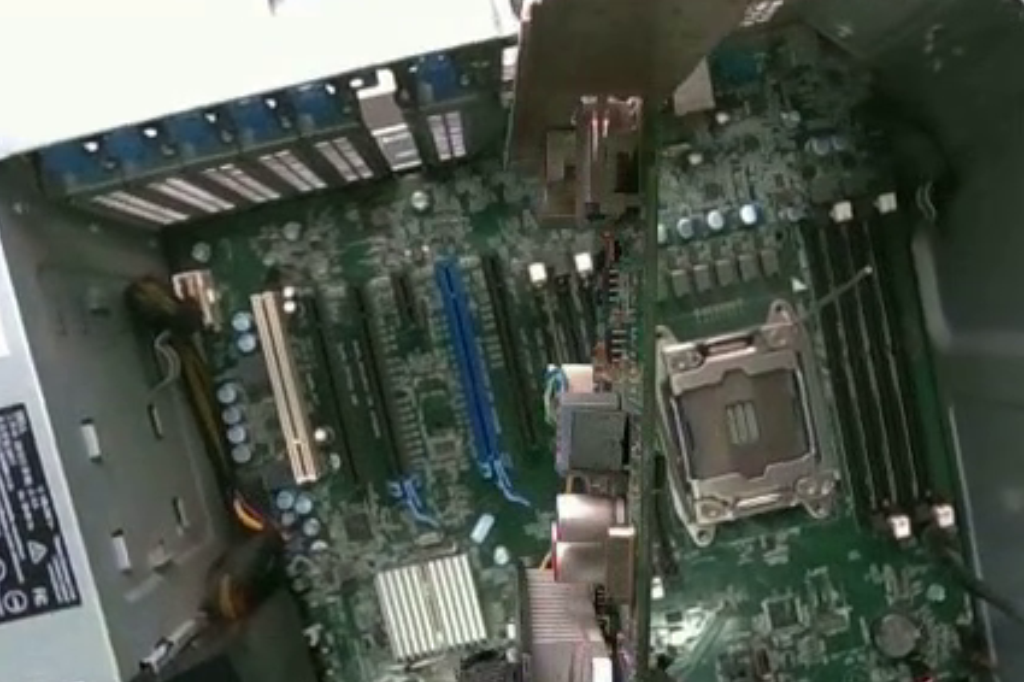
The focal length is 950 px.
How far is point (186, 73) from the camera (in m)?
0.273
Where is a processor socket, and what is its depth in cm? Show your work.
Location: (740, 396)
Opposite edges: (724, 336), (763, 512)
Apparent size = sqrt((763 - 724)^2 + (512 - 336)^2) = 180 px
Actual size: about 8.3 cm
Distance = focal length * actual size / apparent size = 950 * 8.3 / 180 = 43.8 cm
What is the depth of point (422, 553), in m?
0.437
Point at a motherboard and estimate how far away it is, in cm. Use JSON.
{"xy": [408, 336], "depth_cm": 42.9}
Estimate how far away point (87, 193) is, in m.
0.322
